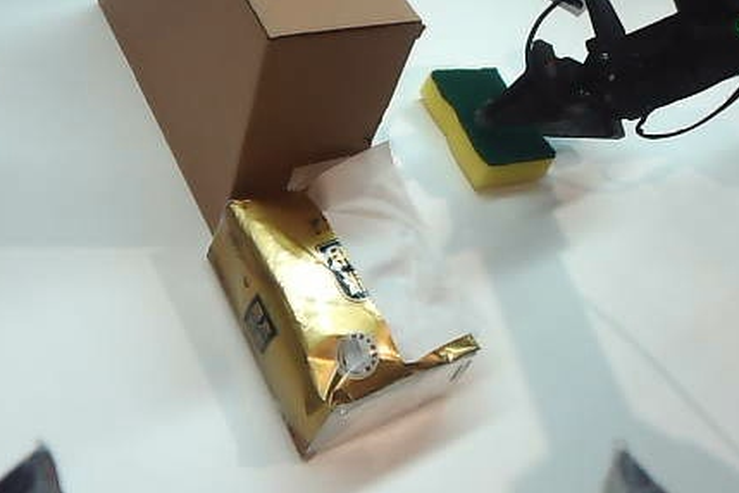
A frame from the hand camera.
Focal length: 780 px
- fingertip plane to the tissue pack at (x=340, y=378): 226 mm
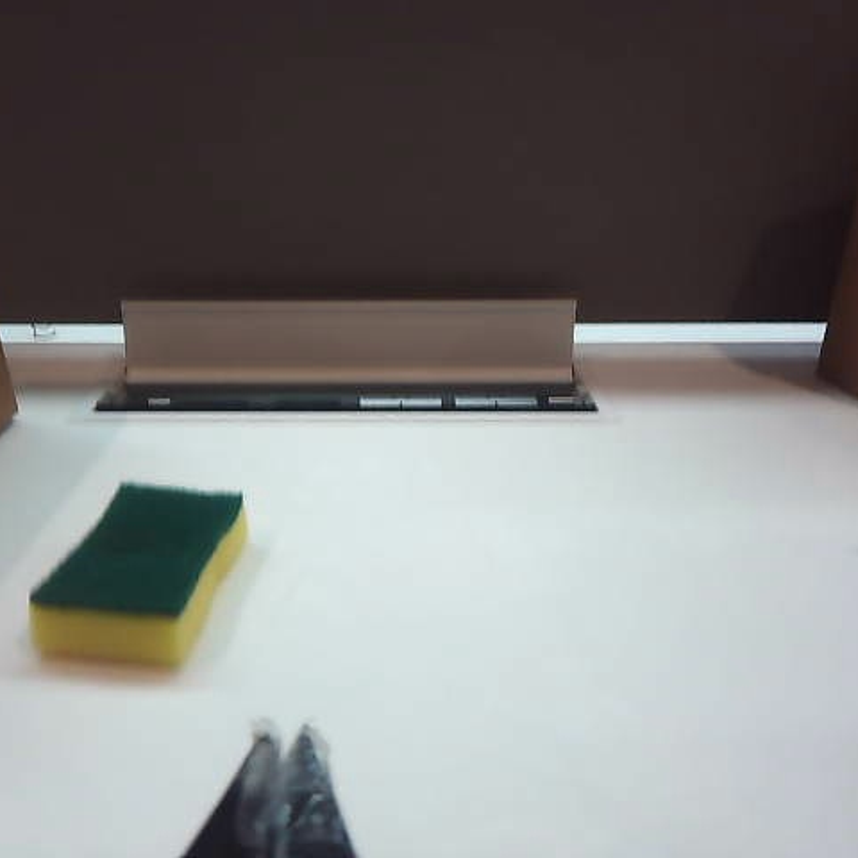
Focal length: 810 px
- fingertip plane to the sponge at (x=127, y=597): 202 mm
